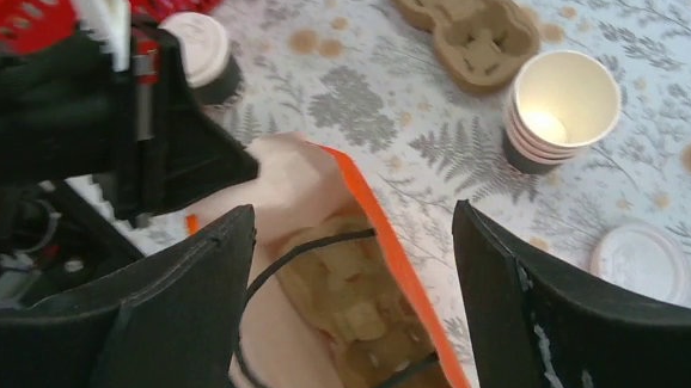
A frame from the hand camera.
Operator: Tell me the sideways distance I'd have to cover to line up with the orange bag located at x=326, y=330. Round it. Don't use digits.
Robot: left: three centimetres
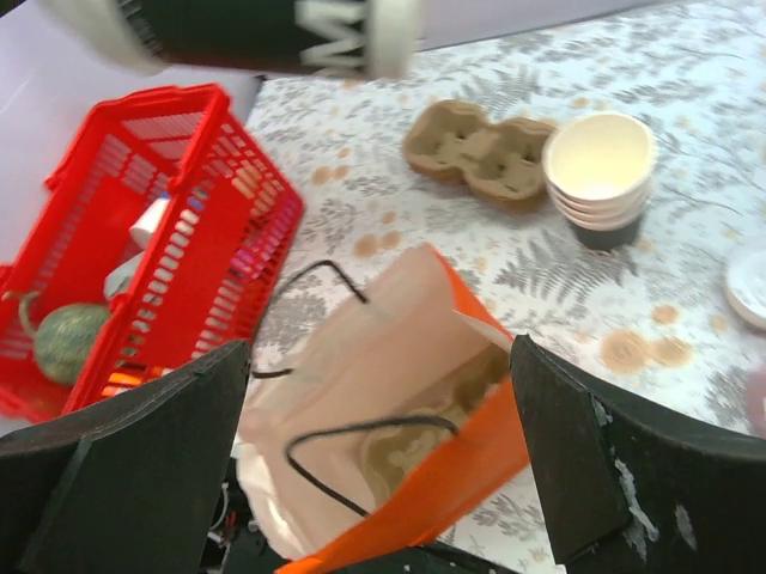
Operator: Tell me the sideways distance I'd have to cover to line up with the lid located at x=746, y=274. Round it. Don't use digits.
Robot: right: thirty-four centimetres
